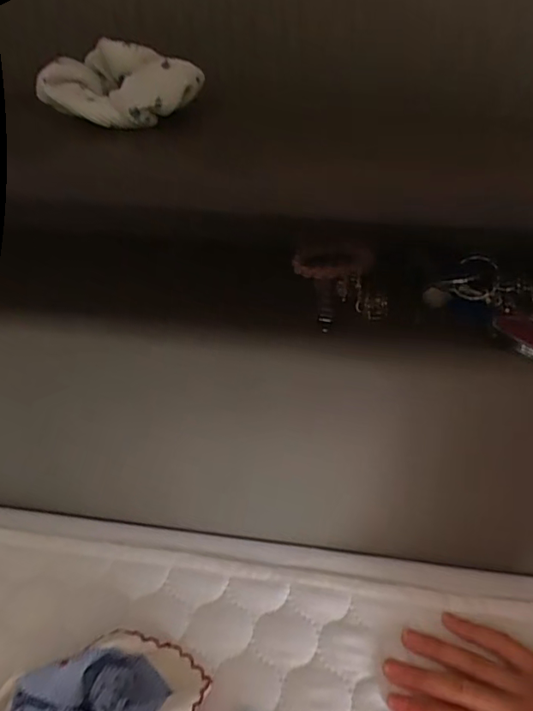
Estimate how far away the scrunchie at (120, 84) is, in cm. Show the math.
Endpoints: (49, 62), (184, 106)
Actual span ≈ 7.8 cm
Span in the image = √((184 − 49)² + (106 − 62)²) = 142 px
Focal length ≈ 520 px
Distance from the camera = focal length × actual span / span in the image = 520 × 7.8 / 142 = 28.6 cm
